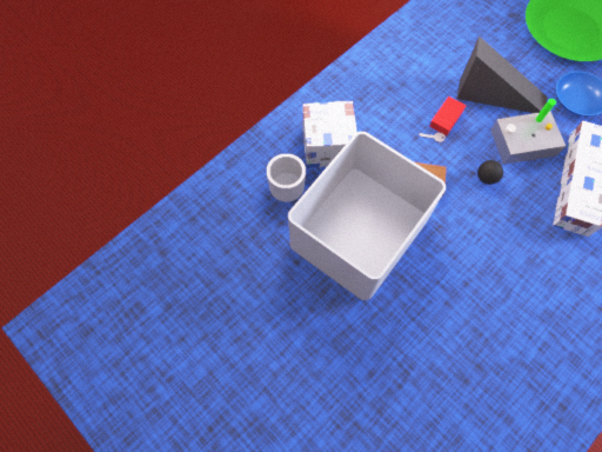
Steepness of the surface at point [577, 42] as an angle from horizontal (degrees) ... 0 deg
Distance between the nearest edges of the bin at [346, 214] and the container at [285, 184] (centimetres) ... 3.6 cm
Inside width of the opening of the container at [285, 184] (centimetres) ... 5.5 cm
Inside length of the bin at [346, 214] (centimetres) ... 18.6 cm
